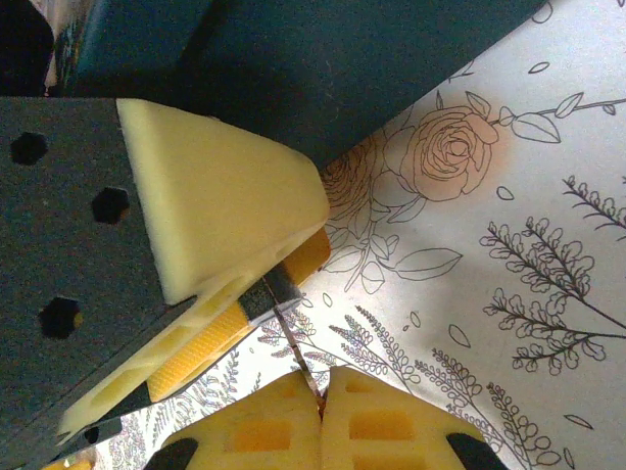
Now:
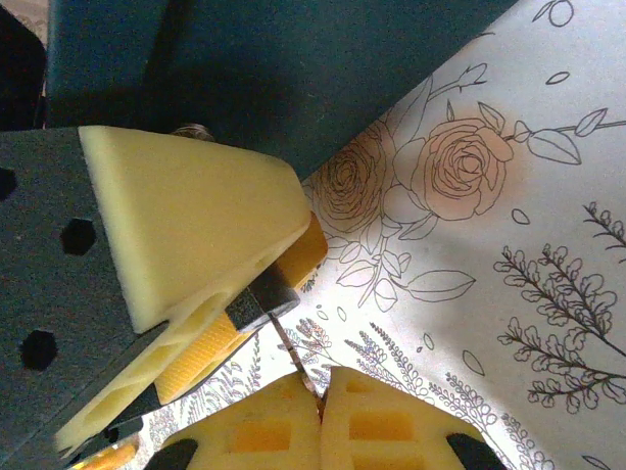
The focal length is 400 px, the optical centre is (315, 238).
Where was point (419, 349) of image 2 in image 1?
[405, 328]
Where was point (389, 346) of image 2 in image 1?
[375, 328]
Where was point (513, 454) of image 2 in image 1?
[497, 421]
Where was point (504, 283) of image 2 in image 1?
[490, 256]
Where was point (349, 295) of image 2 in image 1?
[336, 281]
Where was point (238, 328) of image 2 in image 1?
moved
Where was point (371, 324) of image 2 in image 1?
[357, 307]
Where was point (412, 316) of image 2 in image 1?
[399, 296]
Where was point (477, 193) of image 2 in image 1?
[464, 174]
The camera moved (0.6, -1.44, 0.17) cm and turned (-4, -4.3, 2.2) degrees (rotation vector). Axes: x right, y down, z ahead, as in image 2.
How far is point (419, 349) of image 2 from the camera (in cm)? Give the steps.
In image 1: (405, 328)
Lens distortion: small
Corrected for the turn = (405, 328) rotated by (4, 4.3, -2.2) degrees = (439, 296)
Shift in y = 296 - 349 = -53 px
Pixels from centre = 296 - 238 = 58 px
Depth = (focal length · move down - pixels from centre · move ahead) / shift = (400 · (-1.44) - 58 · 0.17) / (-53) = (-576 - 9.86) / (-53) = -585.86 / (-53) = 11.1 cm
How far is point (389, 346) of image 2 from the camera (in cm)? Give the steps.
In image 1: (375, 328)
Lens distortion: small
Corrected for the turn = (375, 328) rotated by (4, 4.3, -2.2) degrees = (408, 297)
Shift in y = 297 - 346 = -49 px
Pixels from centre = 297 - 238 = 59 px
Depth = (focal length · move down - pixels from centre · move ahead) / shift = (400 · (-1.44) - 59 · 0.17) / (-49) = (-576 - 10.03) / (-49) = -586.03 / (-49) = 12.0 cm
